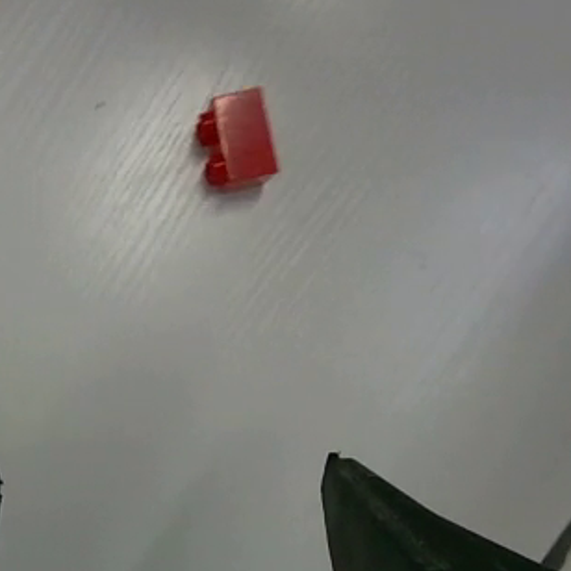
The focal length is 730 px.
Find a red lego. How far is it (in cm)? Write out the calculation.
Pixel: (234, 130)
Opposite edges: (225, 96), (244, 185)
Apparent size = √((244 - 225)² + (185 - 96)²) = 91 px
Real size ≈ 3.3 cm
Distance from the camera = focal length × real size / apparent size = 730 × 3.3 / 91 = 26.5 cm
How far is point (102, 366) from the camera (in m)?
0.30
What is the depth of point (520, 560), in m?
0.09
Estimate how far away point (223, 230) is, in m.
0.30
